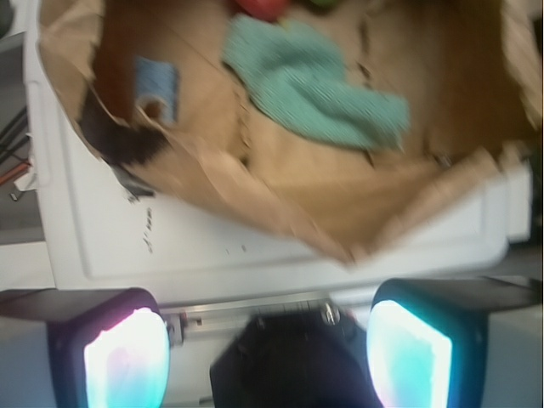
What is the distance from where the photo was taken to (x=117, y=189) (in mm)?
210

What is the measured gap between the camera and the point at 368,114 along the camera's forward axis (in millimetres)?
180

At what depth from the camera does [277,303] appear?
22.1 cm

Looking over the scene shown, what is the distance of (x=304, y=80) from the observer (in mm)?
183

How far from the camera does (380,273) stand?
216mm

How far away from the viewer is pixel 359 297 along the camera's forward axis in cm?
21.9

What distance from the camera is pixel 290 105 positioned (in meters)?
0.18

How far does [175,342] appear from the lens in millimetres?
227

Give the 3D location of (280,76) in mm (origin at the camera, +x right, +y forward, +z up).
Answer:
(15, 184, 88)

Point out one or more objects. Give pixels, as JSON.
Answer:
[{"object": "sponge", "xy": [157, 85]}, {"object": "bag", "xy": [297, 200]}, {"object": "black mount", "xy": [289, 370]}]
